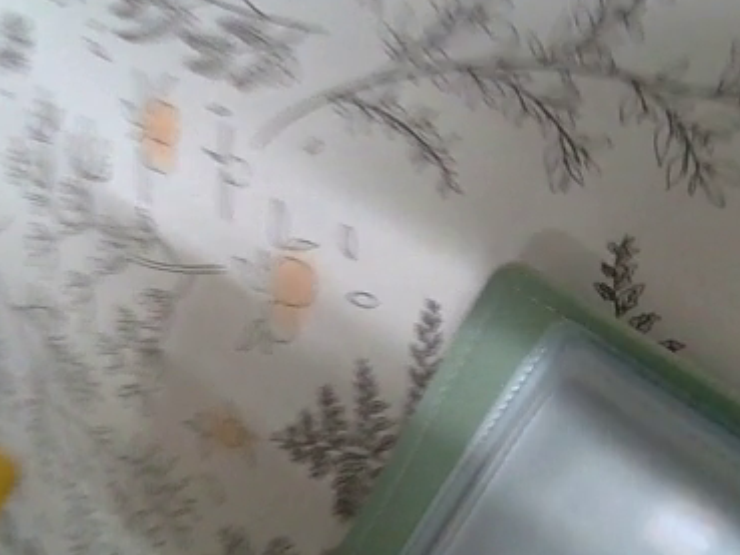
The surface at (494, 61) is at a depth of 0.14 meters.
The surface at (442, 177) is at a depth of 0.15 meters.
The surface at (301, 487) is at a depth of 0.18 meters.
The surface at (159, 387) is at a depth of 0.21 meters.
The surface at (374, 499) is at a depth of 0.16 meters.
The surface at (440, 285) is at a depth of 0.15 meters.
